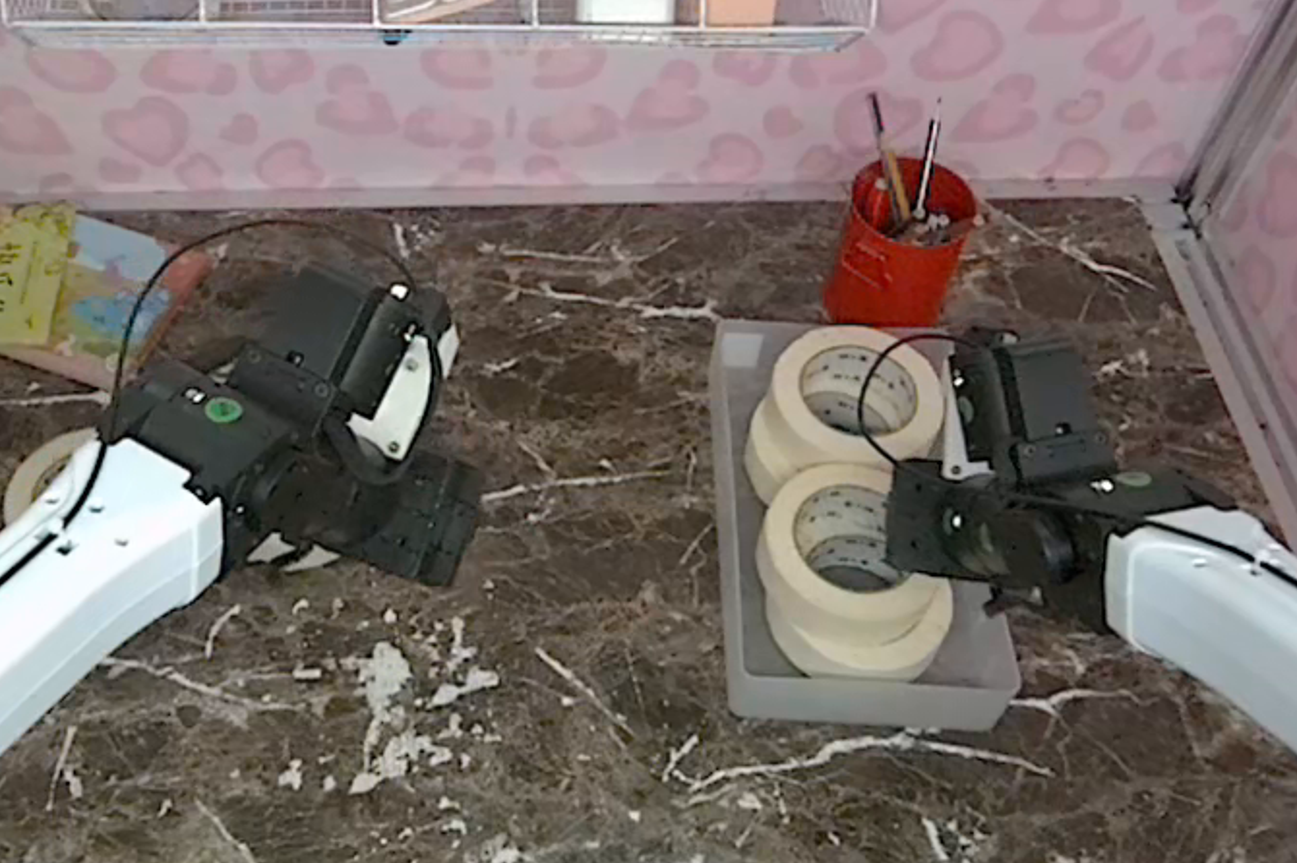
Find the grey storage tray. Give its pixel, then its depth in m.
(974, 672), 0.952 m
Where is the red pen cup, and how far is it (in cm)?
(883, 271), 106.6 cm
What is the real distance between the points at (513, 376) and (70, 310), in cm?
35.6
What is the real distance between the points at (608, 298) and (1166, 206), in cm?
50.8
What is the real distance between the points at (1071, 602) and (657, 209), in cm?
61.7
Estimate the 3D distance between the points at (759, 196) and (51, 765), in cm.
74.1
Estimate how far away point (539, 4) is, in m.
0.917
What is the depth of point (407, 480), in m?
0.753
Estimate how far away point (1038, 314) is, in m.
1.156
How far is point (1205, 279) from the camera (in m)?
1.211
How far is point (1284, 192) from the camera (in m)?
1.179
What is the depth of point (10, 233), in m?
1.204
